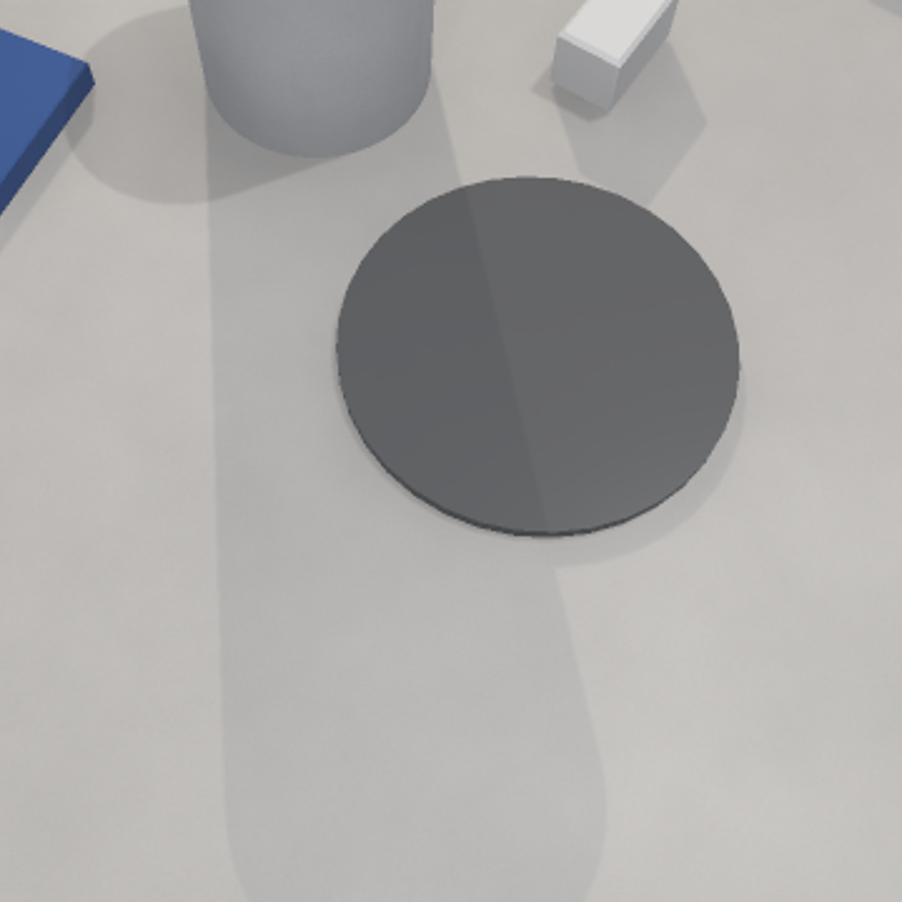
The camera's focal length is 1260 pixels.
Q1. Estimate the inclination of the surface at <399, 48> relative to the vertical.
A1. approximately 0 deg

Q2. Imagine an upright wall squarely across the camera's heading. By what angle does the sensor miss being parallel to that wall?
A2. approximately 66 deg

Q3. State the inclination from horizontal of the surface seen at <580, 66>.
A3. approximately 90 deg

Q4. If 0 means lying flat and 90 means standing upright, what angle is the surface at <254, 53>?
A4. approximately 90 deg

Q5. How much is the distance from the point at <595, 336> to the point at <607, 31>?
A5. approximately 8.8 centimeters

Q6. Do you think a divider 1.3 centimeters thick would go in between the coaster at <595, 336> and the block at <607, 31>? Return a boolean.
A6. true

